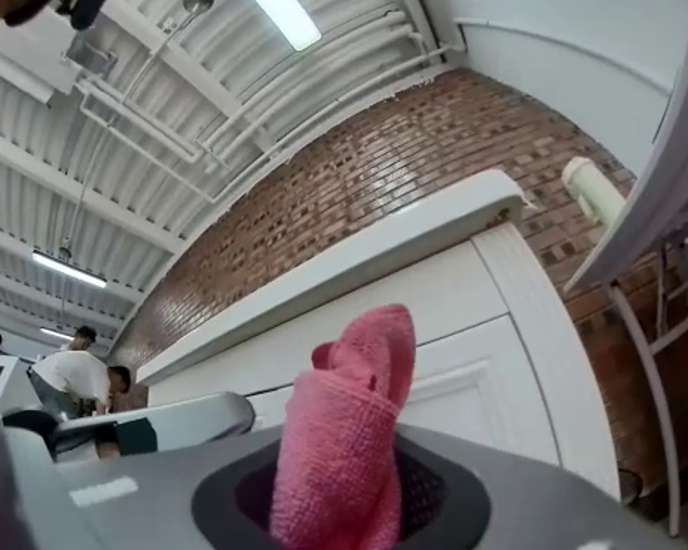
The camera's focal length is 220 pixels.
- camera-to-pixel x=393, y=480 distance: 2.4 in.
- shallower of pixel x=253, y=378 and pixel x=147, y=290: Pixel x=253, y=378.
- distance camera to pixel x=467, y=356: 7.2 in.
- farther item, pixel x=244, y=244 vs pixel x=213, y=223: Pixel x=213, y=223.
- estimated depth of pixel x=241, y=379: 12.8 in.
